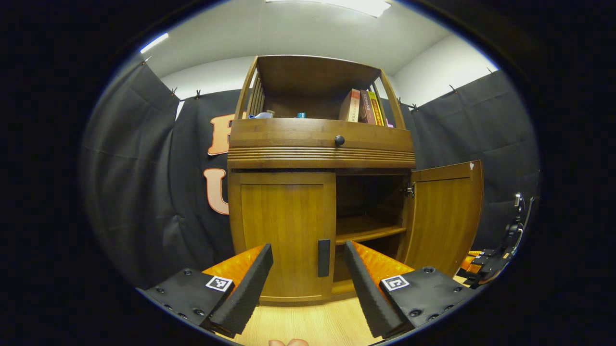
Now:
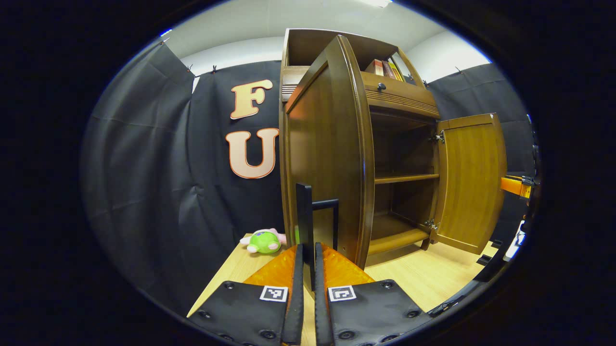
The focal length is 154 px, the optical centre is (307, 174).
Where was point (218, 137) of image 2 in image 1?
[198, 170]
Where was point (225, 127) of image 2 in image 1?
[204, 161]
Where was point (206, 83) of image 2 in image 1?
[189, 110]
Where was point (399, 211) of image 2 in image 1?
hidden
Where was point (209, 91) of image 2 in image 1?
[191, 119]
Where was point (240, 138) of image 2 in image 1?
[216, 175]
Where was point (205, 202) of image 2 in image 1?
[186, 230]
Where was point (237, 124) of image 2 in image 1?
[213, 160]
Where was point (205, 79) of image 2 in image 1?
[189, 105]
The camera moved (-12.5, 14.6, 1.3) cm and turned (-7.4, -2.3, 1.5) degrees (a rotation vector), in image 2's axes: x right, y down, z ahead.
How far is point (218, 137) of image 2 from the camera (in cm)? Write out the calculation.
In image 1: (198, 170)
Lens distortion: too large to triangulate
Depth by eye ≈ 82.9 cm
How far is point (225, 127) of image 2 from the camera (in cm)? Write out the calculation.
In image 1: (204, 161)
Lens distortion: too large to triangulate
Depth by eye ≈ 81.8 cm
